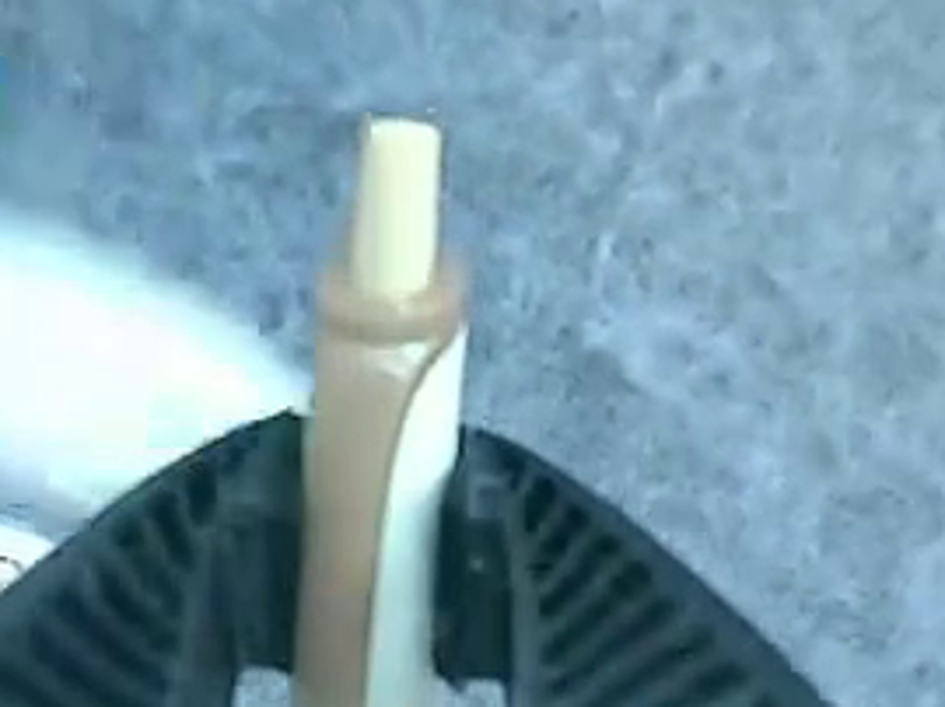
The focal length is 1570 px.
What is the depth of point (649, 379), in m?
0.21
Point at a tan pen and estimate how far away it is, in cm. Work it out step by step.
Position in the image: (383, 348)
Edges: (301, 559), (430, 570)
Size in pixels = sqrt((430 - 301)**2 + (570 - 559)**2) = 129 px
Actual size ~ 1.0 cm
Distance from the camera = focal length * actual size / size in pixels = 1570 * 1.0 / 129 = 12.2 cm
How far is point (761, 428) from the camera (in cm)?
21.0
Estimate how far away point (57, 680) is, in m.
0.10
